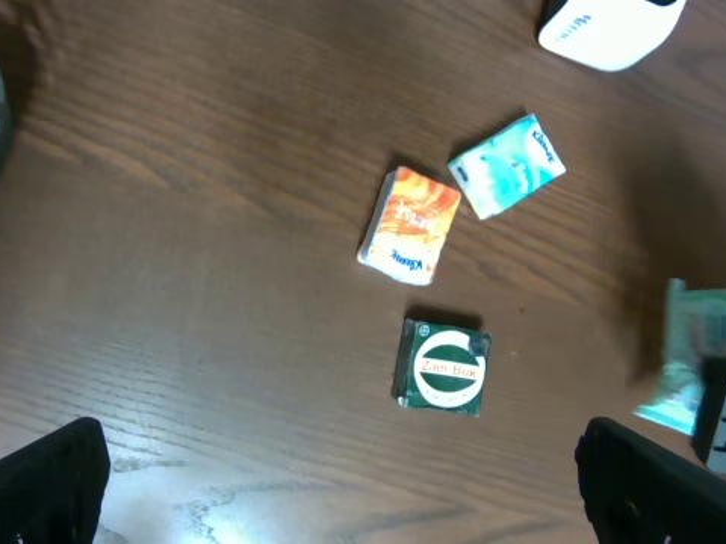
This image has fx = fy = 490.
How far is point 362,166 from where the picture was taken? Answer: about 37.3 centimeters
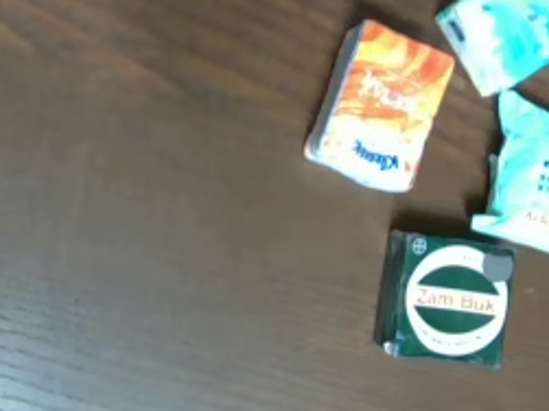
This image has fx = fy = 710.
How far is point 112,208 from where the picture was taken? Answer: about 34.9 centimeters
